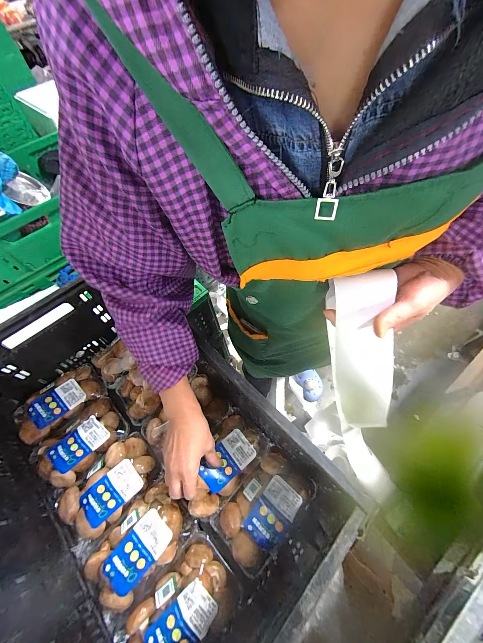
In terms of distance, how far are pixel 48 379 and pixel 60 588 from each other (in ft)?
1.267

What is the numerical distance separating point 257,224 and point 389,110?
0.103 metres

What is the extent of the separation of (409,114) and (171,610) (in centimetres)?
61.4

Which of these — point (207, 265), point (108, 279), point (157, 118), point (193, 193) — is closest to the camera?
point (157, 118)

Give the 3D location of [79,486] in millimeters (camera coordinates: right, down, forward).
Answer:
(-309, 316, 469)

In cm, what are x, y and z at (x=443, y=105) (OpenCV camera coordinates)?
(10.7, -11.5, 13.1)

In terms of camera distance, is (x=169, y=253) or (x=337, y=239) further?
(x=169, y=253)

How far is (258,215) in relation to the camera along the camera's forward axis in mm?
197

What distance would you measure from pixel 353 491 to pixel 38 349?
2.037ft

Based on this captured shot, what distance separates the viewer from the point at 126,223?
0.793 feet

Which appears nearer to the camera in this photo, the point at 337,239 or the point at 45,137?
the point at 337,239

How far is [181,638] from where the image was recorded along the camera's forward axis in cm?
34.5

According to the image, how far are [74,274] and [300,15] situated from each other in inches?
36.48

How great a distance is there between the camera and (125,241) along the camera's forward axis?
0.842 ft

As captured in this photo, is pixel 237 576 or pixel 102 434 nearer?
pixel 237 576

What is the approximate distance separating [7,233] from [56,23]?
0.842m

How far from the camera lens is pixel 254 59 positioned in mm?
119

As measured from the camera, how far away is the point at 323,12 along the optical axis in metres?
0.124

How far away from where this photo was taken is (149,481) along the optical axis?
475 millimetres

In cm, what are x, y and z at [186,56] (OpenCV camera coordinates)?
(-2.9, -13.7, 12.7)

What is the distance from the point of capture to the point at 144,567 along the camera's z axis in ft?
1.272

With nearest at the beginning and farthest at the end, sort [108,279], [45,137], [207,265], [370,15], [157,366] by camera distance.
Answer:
[370,15], [207,265], [108,279], [157,366], [45,137]

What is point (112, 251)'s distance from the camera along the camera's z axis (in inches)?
10.69
